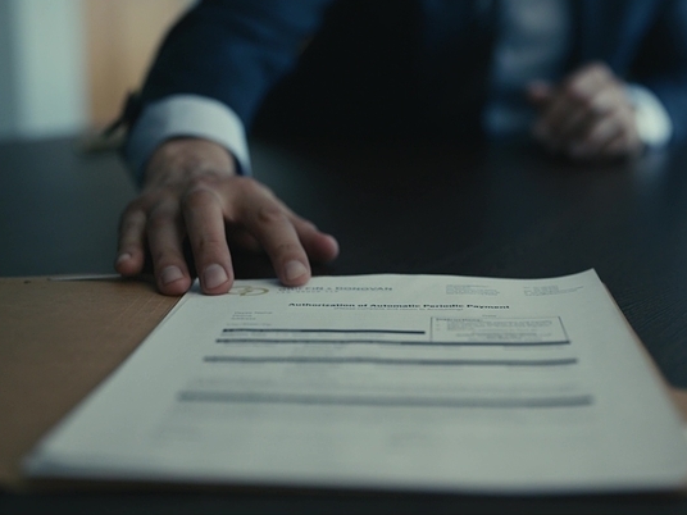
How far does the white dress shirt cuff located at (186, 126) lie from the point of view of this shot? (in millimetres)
Roughly 745 mm from the viewpoint.
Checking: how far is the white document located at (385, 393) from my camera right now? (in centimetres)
Roughly 36.8 cm from the viewpoint.
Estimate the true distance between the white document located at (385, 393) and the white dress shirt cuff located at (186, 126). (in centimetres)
I'd say 42.5 cm.
